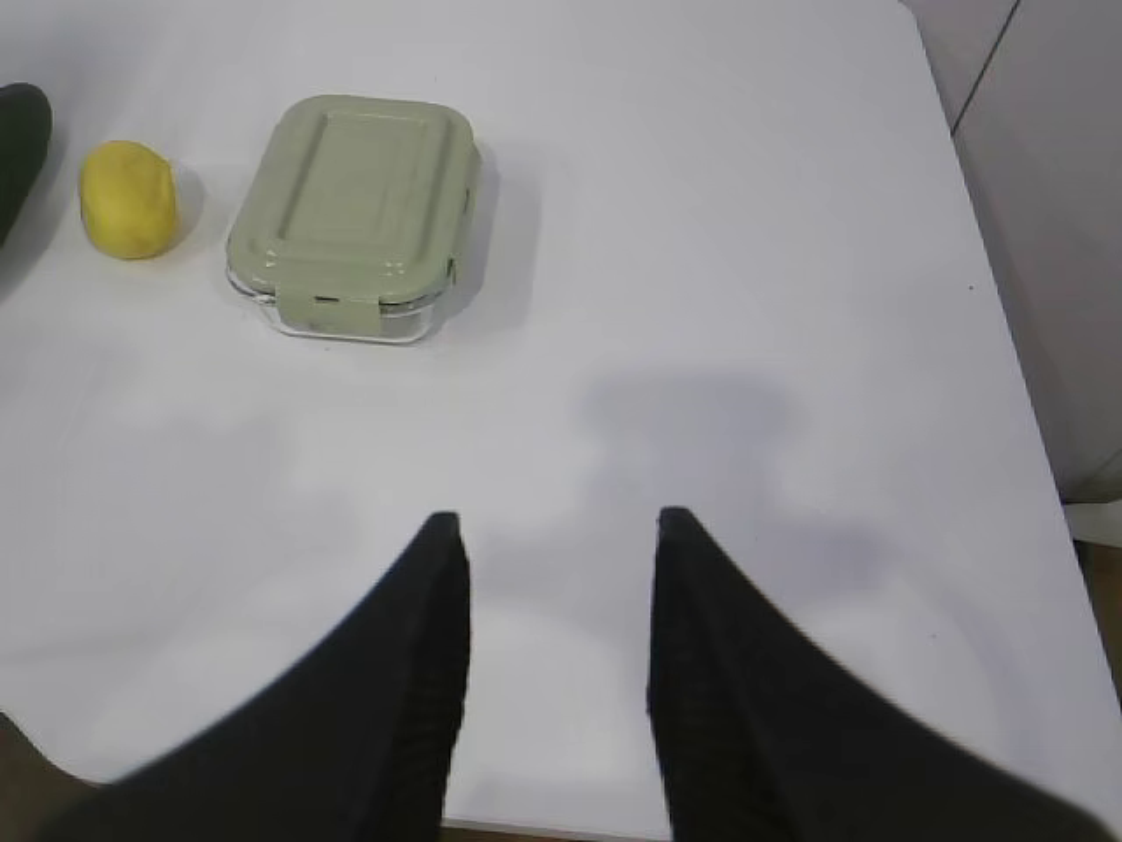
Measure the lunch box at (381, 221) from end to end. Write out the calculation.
Real size ≈ 10.7 cm
Opposite edges: (244, 203), (467, 233)
Size in the image = sqrt((467 - 244)^2 + (233 - 203)^2) = 225 px
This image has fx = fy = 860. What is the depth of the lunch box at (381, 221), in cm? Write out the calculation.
Distance from the camera = focal length * real size / size in the image = 860 * 10.7 / 225 = 40.9 cm
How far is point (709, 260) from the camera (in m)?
0.483
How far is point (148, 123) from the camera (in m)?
0.523
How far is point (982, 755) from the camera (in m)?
0.336
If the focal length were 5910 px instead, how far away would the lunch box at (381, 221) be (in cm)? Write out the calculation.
Distance from the camera = focal length * real size / size in the image = 5910 * 10.7 / 225 = 281.1 cm
